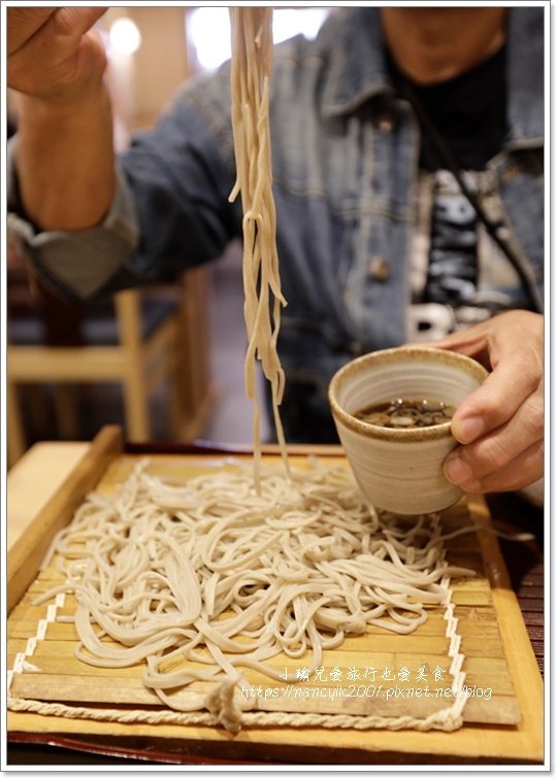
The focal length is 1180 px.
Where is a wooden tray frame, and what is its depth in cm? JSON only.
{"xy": [275, 740], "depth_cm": 48.3}
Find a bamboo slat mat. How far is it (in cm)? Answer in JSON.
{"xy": [338, 678], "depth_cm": 50.9}
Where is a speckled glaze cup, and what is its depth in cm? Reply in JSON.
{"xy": [401, 449], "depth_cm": 53.8}
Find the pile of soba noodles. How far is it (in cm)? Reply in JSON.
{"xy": [243, 517], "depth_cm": 60.1}
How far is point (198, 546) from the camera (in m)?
0.583
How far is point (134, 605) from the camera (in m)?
0.554
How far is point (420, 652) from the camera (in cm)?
52.3
